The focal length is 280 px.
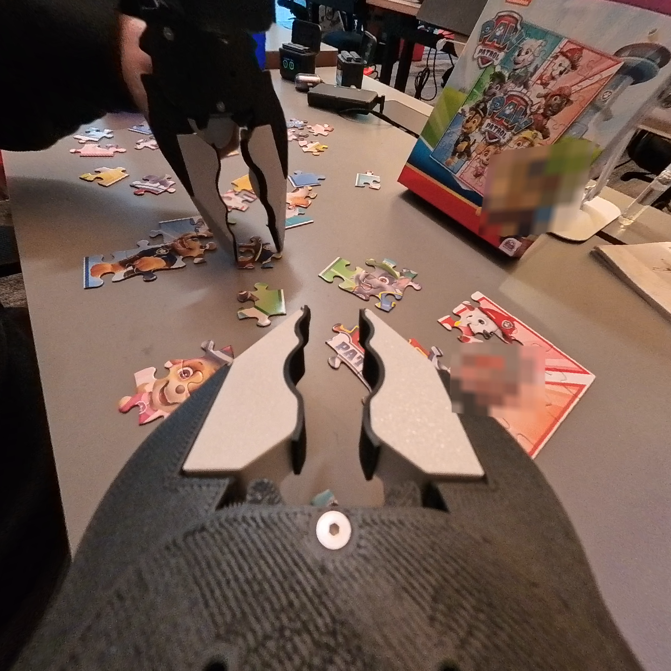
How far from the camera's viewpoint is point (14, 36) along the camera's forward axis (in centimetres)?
20.2

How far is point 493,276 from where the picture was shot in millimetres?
301

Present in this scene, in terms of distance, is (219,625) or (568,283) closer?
(219,625)

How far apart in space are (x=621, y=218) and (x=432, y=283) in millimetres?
338

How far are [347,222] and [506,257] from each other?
0.617ft

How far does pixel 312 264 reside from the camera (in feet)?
0.935

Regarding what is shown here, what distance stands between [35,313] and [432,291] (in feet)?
1.102

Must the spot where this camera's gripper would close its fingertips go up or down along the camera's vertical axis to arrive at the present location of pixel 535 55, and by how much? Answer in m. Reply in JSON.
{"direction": "up", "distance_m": 0.241}

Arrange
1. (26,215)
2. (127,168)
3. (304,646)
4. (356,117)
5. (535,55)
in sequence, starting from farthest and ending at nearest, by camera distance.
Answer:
(356,117) → (127,168) → (26,215) → (535,55) → (304,646)

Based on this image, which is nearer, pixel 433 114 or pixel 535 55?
pixel 535 55

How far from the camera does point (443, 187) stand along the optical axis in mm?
336

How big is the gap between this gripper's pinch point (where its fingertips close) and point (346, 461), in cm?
9.7

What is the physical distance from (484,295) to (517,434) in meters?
0.139

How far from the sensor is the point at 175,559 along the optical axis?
4.6 centimetres

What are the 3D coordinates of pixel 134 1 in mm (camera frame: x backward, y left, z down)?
(-199, 142, -236)

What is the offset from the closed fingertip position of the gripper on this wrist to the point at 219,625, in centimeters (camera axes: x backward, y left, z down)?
(11.3, 1.6, 5.5)

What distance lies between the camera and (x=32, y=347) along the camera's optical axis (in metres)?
0.209

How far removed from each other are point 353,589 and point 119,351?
9.11 inches

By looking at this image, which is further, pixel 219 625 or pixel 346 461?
pixel 346 461

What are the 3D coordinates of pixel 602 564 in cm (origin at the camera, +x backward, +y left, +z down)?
(-15.7, -14.9, 12.8)

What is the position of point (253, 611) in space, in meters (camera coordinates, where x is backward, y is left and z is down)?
(-0.041, 0.012, 0.040)

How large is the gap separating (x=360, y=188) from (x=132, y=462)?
0.404 m

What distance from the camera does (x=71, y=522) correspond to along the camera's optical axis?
0.480 ft

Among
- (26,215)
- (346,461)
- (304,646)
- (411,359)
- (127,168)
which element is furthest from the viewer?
(127,168)

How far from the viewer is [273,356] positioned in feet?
0.322

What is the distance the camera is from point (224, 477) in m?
0.062

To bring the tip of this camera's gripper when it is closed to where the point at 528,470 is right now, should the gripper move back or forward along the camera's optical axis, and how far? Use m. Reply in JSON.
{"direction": "back", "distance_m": 0.089}
